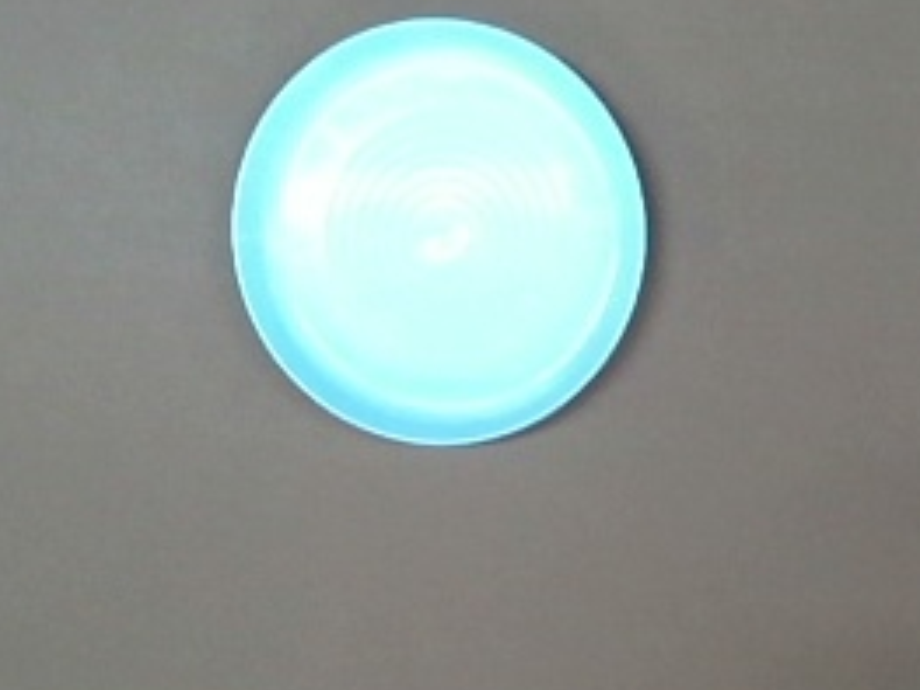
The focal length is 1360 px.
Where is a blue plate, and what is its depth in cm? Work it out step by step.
Pixel: (439, 201)
Endpoints: (439, 19), (439, 443)
Apparent span = 443 − 19 = 424 px
Physical span ≈ 18.4 cm
Depth = focal length × physical span / apparent span = 1360 × 18.4 / 424 = 59.0 cm
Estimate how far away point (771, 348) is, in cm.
61.5
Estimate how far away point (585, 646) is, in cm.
64.3
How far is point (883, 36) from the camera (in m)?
0.589
